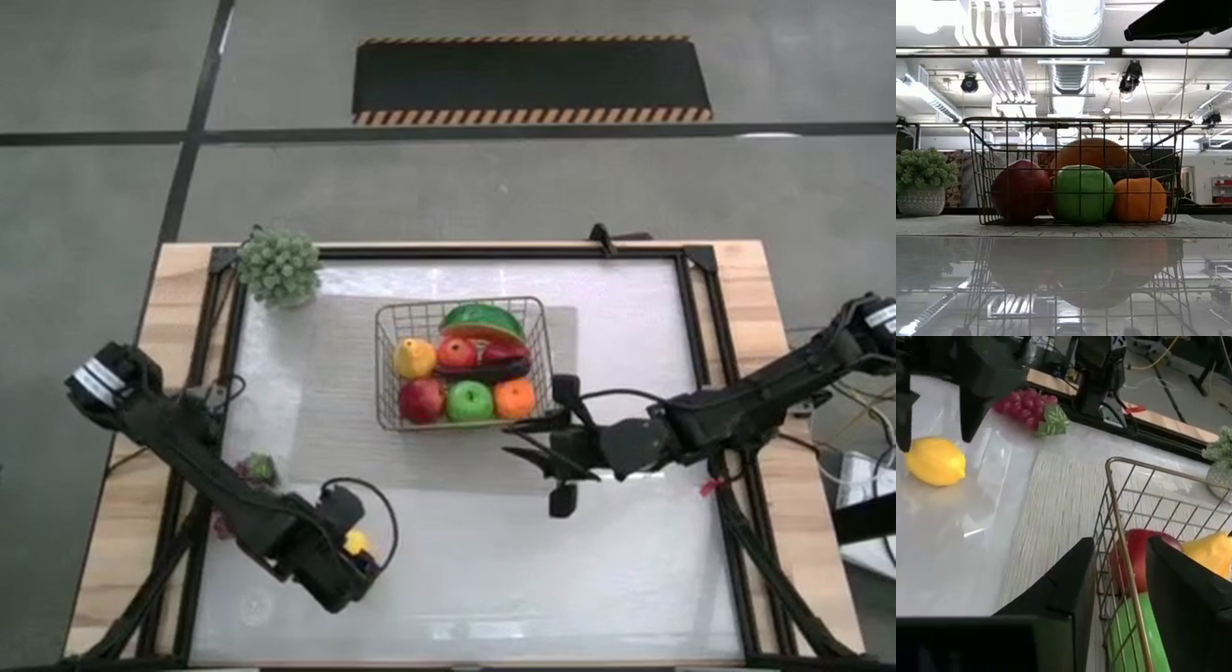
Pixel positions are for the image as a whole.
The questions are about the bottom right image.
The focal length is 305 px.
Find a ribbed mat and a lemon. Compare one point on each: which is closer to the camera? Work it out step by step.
Ribbed mat: at (1057, 495), depth ≈ 41.9 cm
Lemon: at (936, 462), depth ≈ 33.2 cm
Comparison: 33.2 < 41.9
Closer to the camera: lemon
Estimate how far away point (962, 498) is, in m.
0.355
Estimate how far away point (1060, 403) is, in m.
0.576
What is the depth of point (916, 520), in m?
0.313
